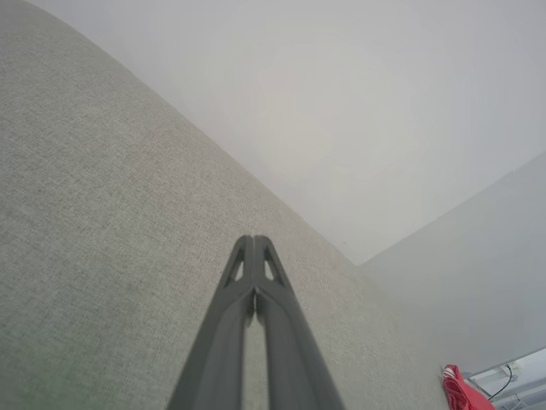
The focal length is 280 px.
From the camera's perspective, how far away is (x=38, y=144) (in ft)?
0.637

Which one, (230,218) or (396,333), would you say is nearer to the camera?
(230,218)

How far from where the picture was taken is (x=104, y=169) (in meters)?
0.222

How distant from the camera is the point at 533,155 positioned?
633 millimetres

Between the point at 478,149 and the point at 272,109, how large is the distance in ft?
1.545

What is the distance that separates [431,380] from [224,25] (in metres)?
0.692

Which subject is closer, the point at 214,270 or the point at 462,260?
the point at 214,270

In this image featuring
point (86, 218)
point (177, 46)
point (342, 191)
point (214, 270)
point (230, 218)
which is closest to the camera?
point (86, 218)

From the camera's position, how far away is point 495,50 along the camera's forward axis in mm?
511

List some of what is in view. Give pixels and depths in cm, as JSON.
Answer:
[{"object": "garment", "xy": [459, 392], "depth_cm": 45.6}]

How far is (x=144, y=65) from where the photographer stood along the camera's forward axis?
1.765ft

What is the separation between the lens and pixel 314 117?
0.599 metres

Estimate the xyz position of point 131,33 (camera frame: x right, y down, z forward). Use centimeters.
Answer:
(-27.2, -33.3, 50.6)

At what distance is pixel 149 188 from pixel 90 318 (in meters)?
0.122

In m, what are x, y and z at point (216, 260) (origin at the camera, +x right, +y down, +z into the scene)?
(-0.050, 0.049, 0.248)

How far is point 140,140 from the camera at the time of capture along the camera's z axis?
0.928 feet

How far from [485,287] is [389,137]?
1.758ft

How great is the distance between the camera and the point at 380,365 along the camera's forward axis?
0.338 m
